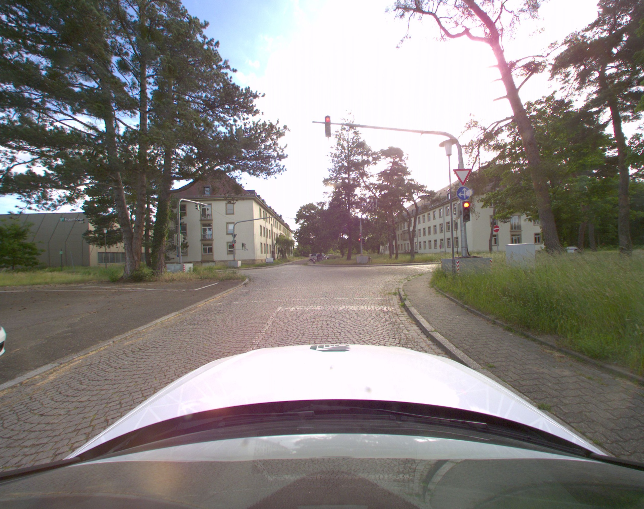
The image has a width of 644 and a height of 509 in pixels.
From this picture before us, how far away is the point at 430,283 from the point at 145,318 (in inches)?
402

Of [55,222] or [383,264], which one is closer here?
[383,264]

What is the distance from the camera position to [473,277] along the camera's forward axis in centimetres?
704

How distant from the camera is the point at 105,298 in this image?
30.4 ft

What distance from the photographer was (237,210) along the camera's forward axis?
1687 inches

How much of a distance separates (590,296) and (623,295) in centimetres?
37

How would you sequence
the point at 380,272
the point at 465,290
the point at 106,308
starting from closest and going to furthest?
the point at 465,290 < the point at 106,308 < the point at 380,272

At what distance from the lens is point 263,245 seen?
1954 inches

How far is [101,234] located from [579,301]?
46.3 metres

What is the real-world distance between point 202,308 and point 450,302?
754cm

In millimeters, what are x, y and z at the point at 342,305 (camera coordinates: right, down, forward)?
(465, 1537, 7125)

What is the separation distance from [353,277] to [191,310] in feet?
31.5

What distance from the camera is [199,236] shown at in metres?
42.6

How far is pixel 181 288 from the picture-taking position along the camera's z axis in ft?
39.0

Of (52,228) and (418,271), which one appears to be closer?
(418,271)

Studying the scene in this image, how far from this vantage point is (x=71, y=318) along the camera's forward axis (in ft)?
21.0

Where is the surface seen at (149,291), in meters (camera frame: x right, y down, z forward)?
(-8.04, 1.73, 10.94)

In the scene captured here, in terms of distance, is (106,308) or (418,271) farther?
(418,271)

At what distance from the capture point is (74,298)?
945cm

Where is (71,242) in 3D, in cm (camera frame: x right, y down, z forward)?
(-4414, -179, 4172)

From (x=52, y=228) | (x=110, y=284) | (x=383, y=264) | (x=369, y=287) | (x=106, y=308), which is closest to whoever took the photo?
(x=106, y=308)

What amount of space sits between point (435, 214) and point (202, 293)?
5878 centimetres

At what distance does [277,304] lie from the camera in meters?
7.58
